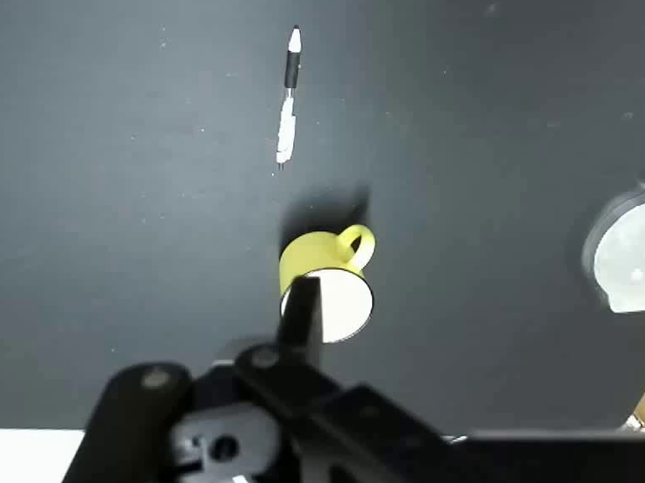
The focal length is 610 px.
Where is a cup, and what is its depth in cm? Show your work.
Pixel: (322, 257)
Endpoints: (327, 232), (327, 342)
Apparent size = 342 - 232 = 110 px
Actual size ≈ 11.7 cm
Depth = focal length · actual size / apparent size = 610 · 11.7 / 110 = 64.9 cm
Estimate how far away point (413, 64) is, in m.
0.603
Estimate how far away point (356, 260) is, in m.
0.637
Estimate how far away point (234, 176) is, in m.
0.622
